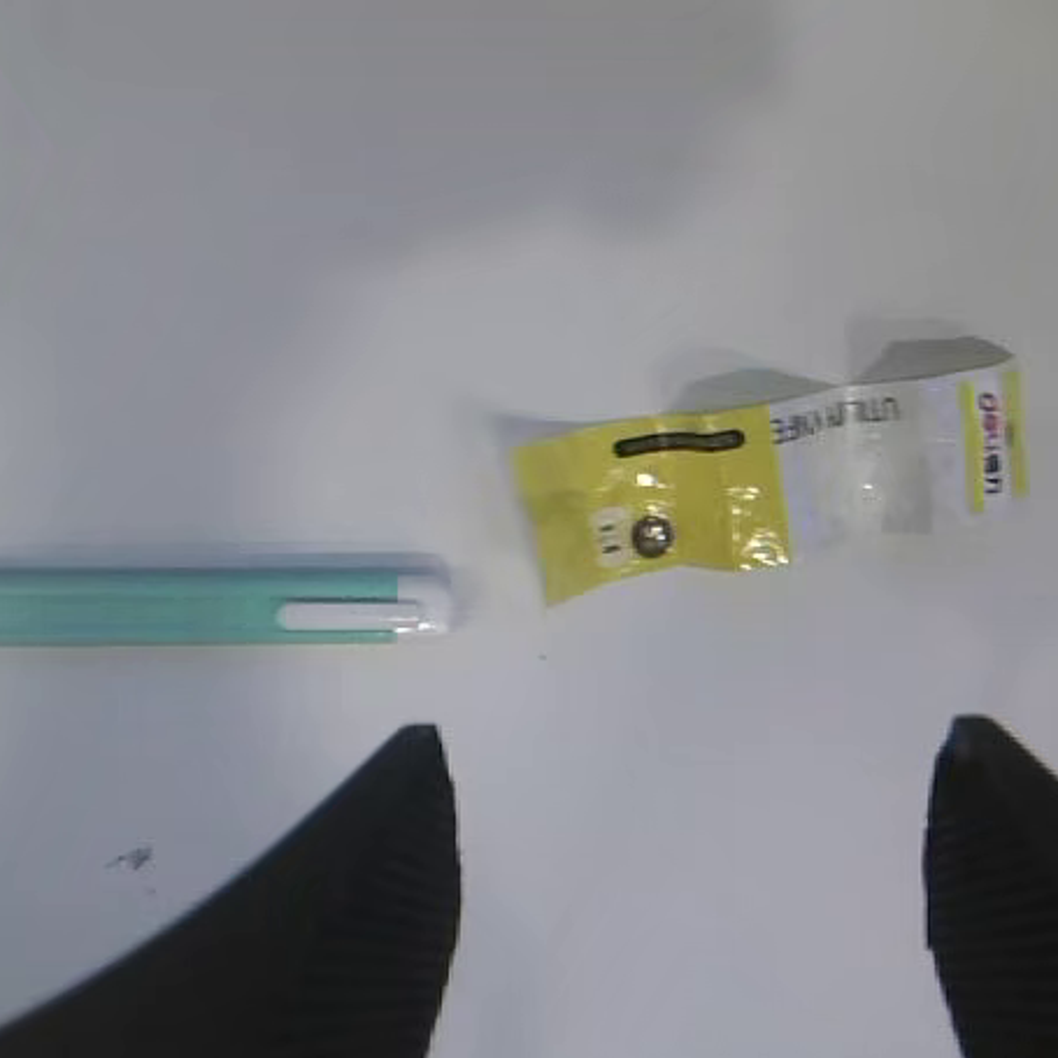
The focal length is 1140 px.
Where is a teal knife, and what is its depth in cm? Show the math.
Pixel: (187, 601)
Endpoints: (201, 570), (201, 642)
Apparent size = 642 - 570 = 72 px
True size ≈ 1.6 cm
Distance from the camera = focal length × true size / apparent size = 1140 × 1.6 / 72 = 25.3 cm
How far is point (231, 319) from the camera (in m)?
0.25
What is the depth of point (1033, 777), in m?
0.10
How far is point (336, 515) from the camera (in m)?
0.26
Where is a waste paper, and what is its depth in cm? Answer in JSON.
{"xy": [766, 496], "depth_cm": 27.2}
